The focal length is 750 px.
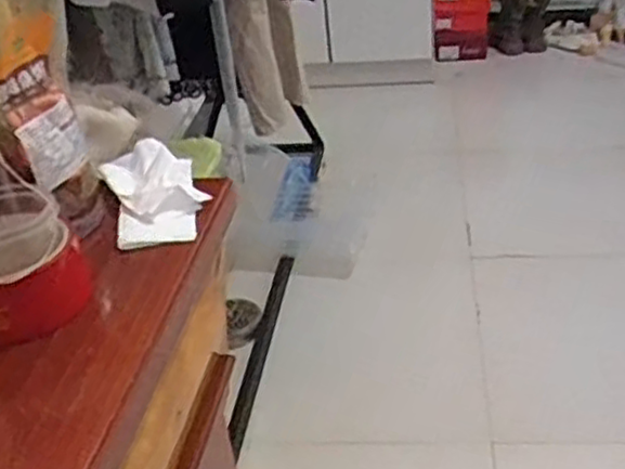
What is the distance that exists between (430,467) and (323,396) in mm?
239

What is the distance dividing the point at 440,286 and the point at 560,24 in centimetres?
144.2

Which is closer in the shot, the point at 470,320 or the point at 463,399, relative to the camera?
the point at 463,399

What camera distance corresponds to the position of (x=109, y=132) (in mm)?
1104

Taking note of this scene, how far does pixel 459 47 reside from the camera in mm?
2855

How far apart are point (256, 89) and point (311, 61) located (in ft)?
4.05

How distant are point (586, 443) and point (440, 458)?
0.858ft

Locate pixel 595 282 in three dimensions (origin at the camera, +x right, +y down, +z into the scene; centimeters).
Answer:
(65.6, 11.1, 171.0)

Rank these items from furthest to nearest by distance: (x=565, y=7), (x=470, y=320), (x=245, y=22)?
(x=565, y=7), (x=470, y=320), (x=245, y=22)

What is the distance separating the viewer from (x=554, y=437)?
1330 mm

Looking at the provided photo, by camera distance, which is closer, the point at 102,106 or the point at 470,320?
the point at 102,106

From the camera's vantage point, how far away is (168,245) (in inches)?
22.52

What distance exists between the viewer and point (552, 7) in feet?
8.89

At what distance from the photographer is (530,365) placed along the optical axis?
1571 millimetres

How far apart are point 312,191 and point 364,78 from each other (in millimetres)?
678

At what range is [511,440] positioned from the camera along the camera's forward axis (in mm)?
1355

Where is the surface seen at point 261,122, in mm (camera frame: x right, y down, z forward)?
(-107, -236, 1607)

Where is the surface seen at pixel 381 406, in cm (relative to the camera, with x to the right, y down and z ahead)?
(13.2, 32.8, 143.1)

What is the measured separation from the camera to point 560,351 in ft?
5.30

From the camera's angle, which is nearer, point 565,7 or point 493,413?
point 493,413

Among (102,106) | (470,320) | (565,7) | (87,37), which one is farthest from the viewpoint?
(565,7)

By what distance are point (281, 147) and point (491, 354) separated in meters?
0.98

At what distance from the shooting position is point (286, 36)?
1.61 m
